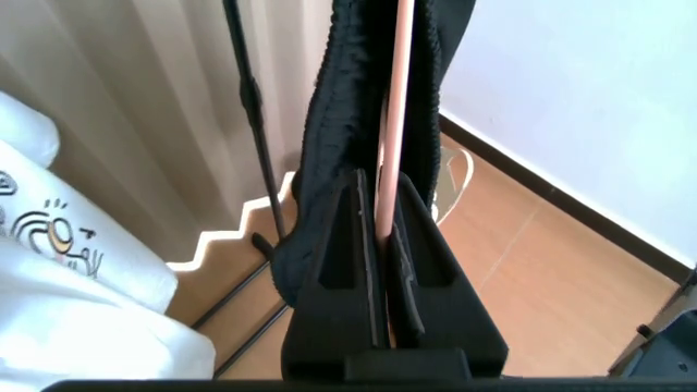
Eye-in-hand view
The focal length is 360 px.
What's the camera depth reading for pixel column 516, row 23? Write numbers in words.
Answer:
one hundred eighteen centimetres
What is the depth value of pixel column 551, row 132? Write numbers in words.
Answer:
one hundred thirty-one centimetres
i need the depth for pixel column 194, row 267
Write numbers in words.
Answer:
one hundred twenty-five centimetres
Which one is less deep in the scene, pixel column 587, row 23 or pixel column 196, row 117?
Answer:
pixel column 196, row 117
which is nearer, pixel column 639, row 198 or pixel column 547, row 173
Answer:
pixel column 639, row 198
